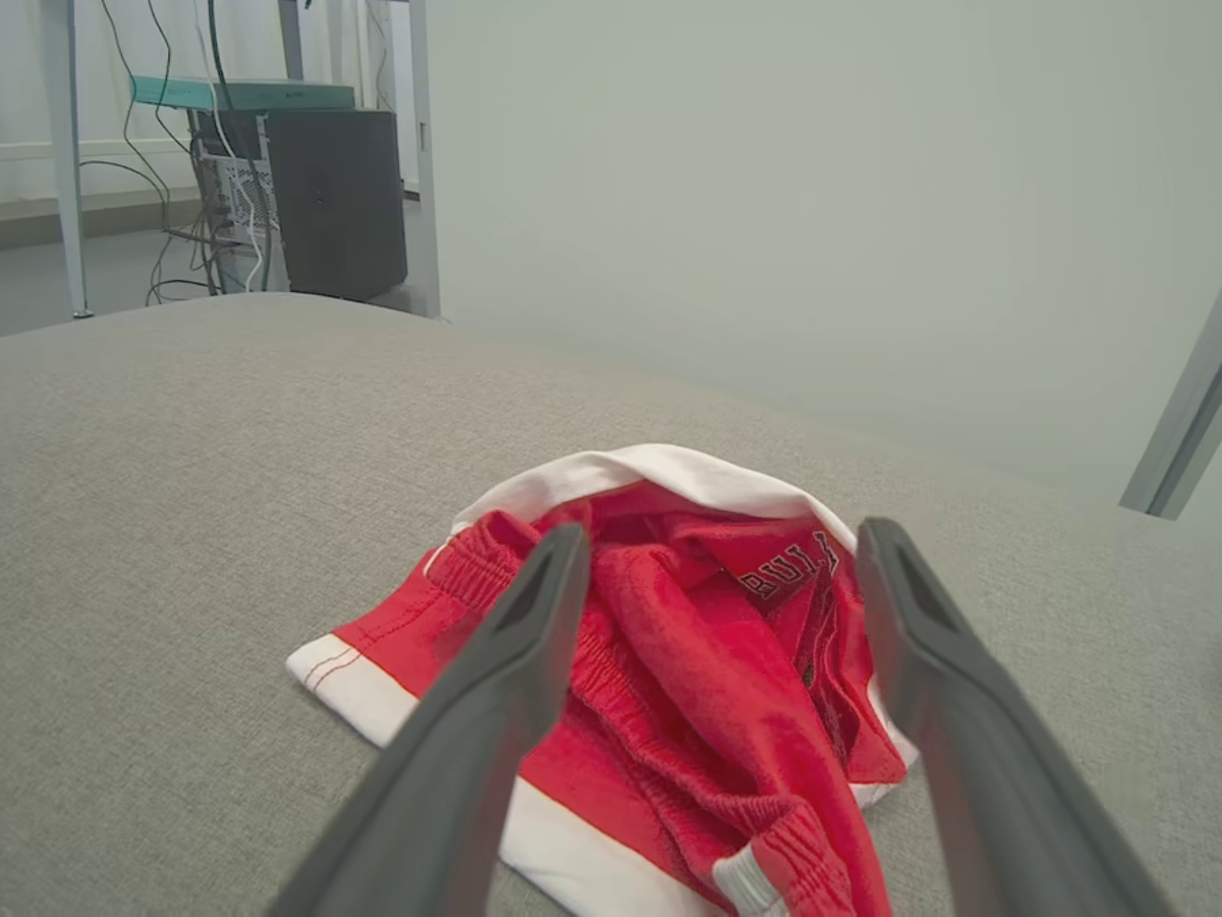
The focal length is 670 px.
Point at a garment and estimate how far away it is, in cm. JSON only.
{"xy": [709, 765], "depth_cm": 20.9}
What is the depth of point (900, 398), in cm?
81.0
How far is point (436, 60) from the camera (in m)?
0.857
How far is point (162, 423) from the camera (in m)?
0.380
